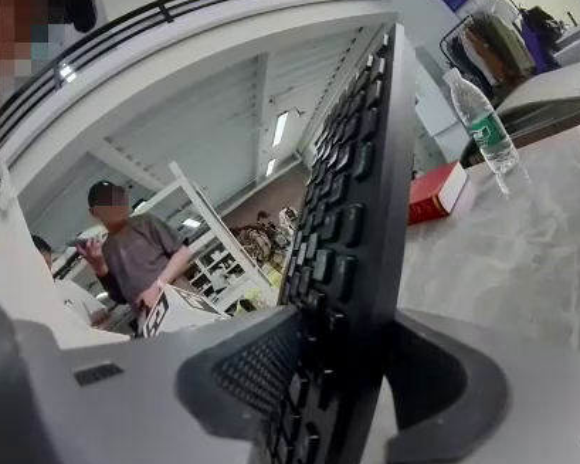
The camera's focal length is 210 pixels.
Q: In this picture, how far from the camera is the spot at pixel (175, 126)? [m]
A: roughly 2.45 m
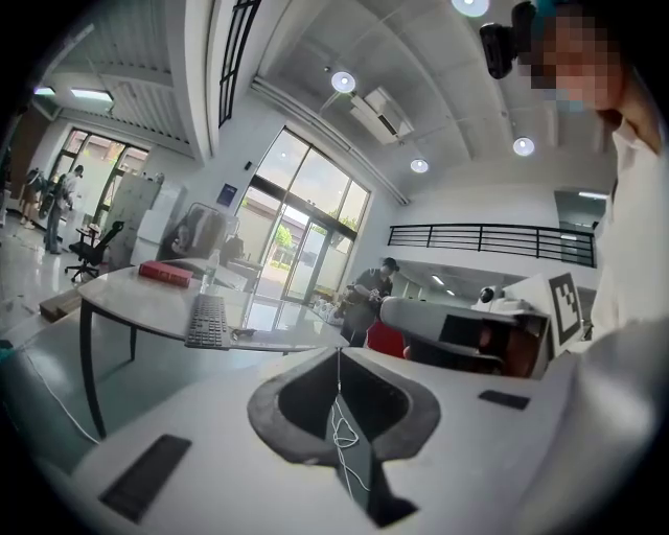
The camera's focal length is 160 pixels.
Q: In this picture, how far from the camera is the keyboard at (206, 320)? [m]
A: roughly 0.44 m
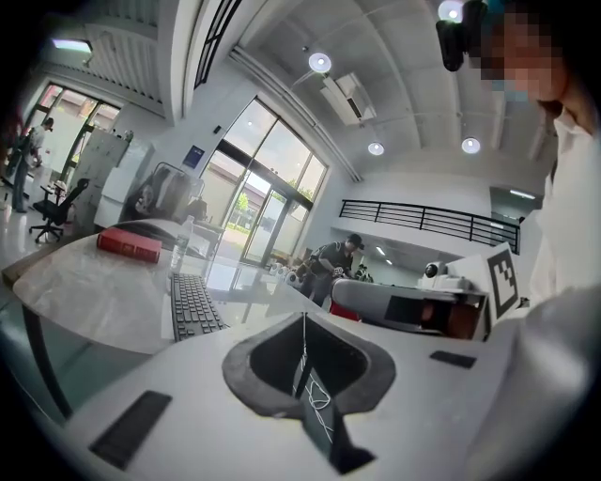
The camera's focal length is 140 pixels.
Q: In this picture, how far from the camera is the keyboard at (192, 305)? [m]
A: roughly 0.32 m
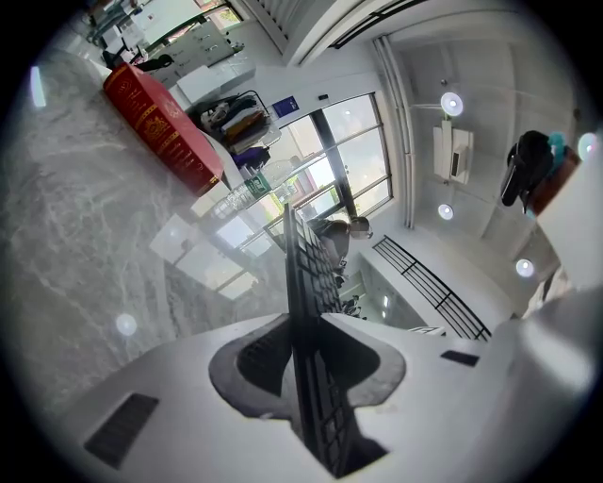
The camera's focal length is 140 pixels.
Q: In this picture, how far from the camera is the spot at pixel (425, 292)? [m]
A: roughly 3.50 m
